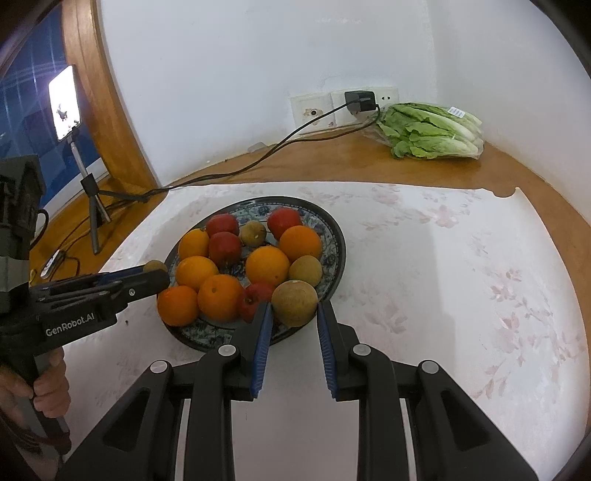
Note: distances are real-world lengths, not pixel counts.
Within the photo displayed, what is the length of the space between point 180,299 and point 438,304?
0.188 meters

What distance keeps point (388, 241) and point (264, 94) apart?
1.252ft

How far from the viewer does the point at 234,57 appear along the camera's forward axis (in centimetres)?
30.9

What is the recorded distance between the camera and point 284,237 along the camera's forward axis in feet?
0.590

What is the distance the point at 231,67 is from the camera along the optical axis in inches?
12.68

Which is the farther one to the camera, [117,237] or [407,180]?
[117,237]

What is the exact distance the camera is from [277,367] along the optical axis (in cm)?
13.7

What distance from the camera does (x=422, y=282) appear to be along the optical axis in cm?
15.9

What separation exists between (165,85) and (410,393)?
20.71 inches

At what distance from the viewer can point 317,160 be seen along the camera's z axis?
1.151 ft

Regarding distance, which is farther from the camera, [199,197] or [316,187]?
[199,197]

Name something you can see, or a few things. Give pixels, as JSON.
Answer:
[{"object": "tripod", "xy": [92, 199]}, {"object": "lit phone", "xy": [64, 107]}]

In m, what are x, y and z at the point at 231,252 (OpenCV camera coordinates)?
(-0.055, 0.004, 0.190)

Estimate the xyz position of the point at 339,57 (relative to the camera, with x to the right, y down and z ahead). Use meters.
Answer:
(0.092, -0.403, 0.347)

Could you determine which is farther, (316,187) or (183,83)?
(183,83)

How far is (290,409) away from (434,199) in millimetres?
250

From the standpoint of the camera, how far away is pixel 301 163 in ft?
1.156

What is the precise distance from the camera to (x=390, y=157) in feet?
1.052
